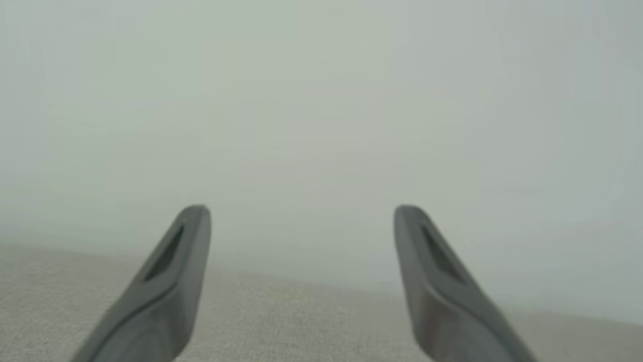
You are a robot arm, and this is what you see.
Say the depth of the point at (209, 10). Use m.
0.568
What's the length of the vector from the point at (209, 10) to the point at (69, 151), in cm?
30.1
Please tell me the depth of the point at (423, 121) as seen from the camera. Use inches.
22.4
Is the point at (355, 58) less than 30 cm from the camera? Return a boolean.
False
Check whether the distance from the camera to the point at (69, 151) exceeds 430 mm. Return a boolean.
True
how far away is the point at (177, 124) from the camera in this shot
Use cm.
62.1
